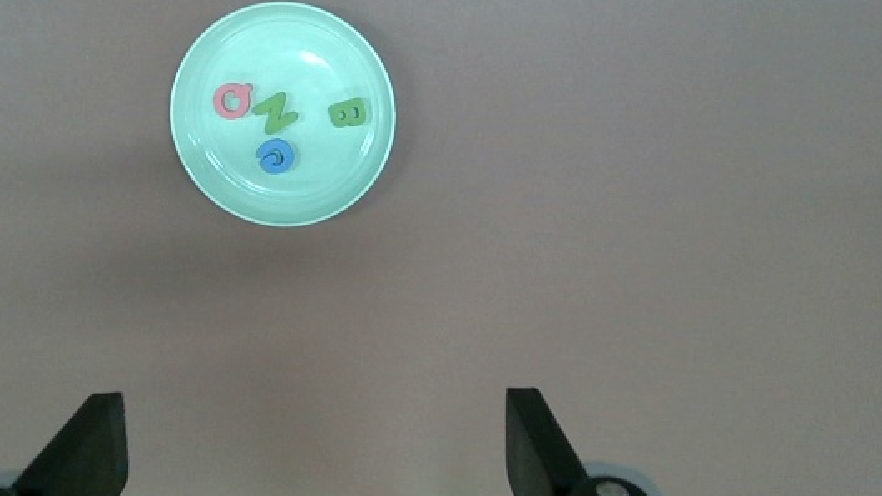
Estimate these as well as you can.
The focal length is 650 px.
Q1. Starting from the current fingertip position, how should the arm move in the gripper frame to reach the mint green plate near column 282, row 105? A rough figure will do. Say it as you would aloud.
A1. left five centimetres, up seven centimetres, forward forty-three centimetres

